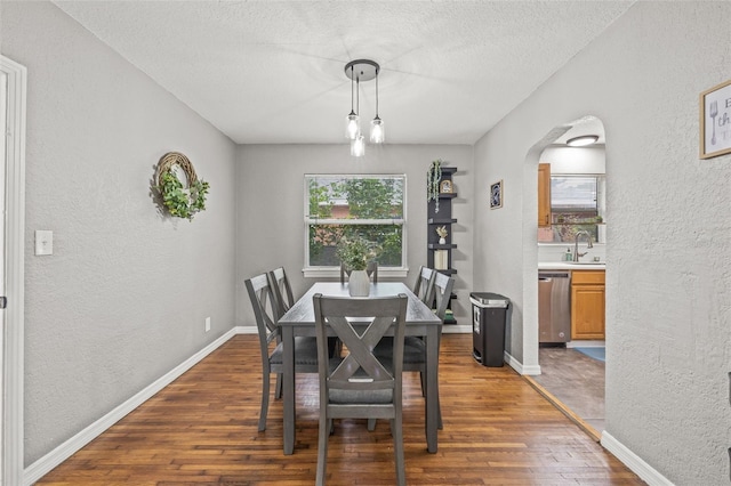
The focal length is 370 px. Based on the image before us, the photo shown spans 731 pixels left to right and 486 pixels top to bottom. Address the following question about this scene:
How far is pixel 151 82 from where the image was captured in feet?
9.52

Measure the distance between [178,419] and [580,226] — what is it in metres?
4.78

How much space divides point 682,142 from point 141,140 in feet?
10.9

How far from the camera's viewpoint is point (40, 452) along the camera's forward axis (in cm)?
192

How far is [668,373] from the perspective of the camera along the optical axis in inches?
68.7

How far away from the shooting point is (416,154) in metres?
4.83

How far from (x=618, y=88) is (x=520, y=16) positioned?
684 mm

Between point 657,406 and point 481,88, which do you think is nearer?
point 657,406

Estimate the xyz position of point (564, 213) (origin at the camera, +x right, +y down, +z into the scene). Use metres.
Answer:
(2.53, -0.37, 4.73)

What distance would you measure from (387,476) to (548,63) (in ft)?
9.27

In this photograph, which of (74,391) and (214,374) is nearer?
(74,391)

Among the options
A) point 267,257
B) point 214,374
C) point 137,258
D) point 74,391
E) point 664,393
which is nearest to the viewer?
point 664,393

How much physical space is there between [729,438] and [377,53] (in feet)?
8.67

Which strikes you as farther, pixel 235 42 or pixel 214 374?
pixel 214 374

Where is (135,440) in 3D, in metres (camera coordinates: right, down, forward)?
(-1.39, 1.19, 2.25)

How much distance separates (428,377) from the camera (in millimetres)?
2113

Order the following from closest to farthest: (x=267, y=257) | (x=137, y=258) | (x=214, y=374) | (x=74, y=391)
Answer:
1. (x=74, y=391)
2. (x=137, y=258)
3. (x=214, y=374)
4. (x=267, y=257)

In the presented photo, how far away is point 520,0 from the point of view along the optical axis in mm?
1962

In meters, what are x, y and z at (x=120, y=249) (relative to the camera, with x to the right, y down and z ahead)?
(-1.69, 0.04, 2.57)

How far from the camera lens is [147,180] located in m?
2.91

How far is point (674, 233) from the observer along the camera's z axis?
5.63 ft

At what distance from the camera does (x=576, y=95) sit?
252 cm

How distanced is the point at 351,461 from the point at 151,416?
58.5 inches
